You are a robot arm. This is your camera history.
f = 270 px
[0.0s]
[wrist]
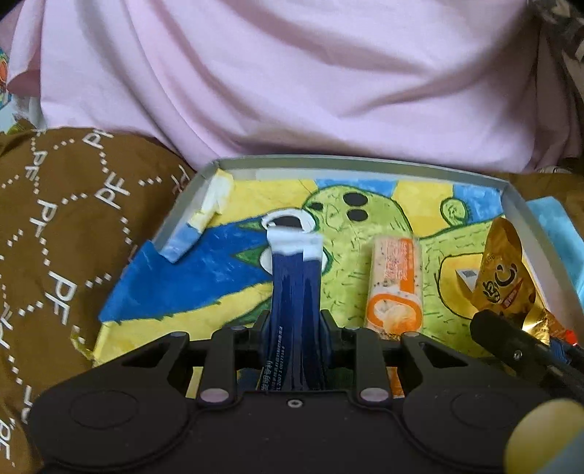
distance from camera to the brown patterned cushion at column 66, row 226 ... 15.8 cm
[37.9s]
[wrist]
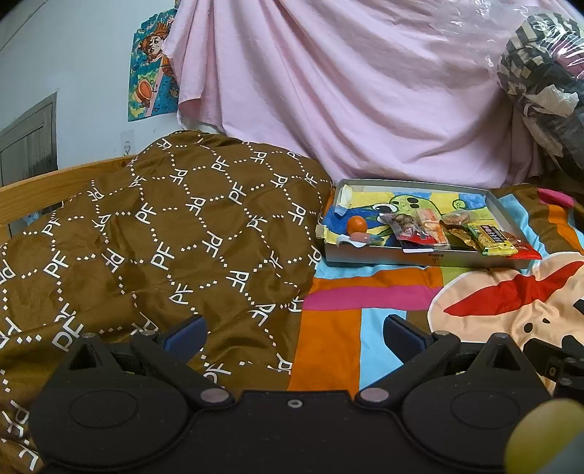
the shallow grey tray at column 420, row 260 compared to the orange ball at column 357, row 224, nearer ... The shallow grey tray
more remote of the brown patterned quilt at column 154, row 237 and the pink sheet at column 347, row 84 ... The pink sheet
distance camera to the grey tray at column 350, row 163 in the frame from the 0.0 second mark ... 28.1 cm
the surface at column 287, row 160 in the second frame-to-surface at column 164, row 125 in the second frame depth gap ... 19.5 cm
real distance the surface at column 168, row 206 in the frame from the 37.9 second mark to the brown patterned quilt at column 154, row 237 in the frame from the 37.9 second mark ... 6.2 cm
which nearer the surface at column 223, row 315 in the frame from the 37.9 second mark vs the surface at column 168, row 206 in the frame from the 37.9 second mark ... The surface at column 223, row 315 in the frame from the 37.9 second mark
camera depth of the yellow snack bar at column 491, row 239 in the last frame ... 32.5 cm
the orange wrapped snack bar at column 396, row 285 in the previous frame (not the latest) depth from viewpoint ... 16.4 cm
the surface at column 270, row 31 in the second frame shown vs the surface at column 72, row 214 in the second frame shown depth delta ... 23.6 cm
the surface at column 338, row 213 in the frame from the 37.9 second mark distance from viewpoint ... 49.7 cm
